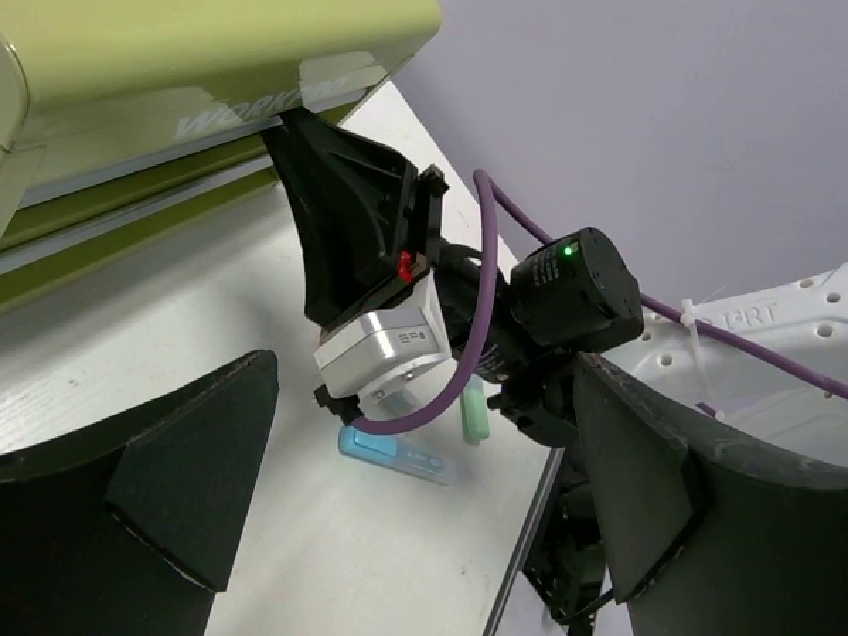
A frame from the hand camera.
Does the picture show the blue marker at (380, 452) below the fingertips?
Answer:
Yes.
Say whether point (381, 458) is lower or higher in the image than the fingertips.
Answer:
Point (381, 458) is lower in the image.
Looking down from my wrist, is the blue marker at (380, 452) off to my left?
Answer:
Yes
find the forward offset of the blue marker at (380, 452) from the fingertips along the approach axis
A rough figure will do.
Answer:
0.10 m from the fingertips.
